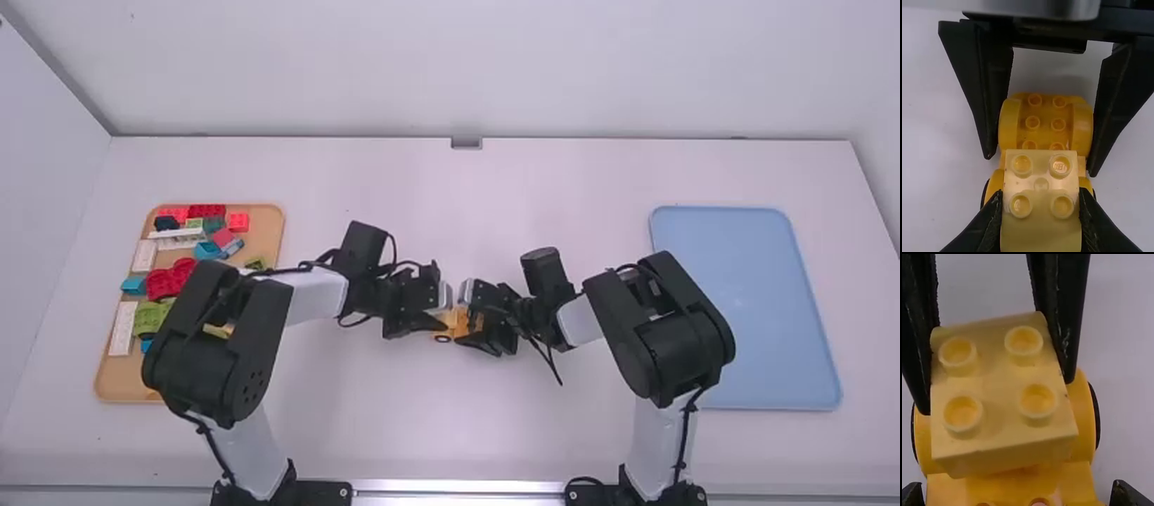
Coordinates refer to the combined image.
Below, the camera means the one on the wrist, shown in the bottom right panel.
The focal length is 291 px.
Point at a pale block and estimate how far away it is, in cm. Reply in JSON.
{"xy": [1001, 389], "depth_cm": 7.4}
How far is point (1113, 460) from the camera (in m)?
0.111
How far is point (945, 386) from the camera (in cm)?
7.5
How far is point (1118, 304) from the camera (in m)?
0.153
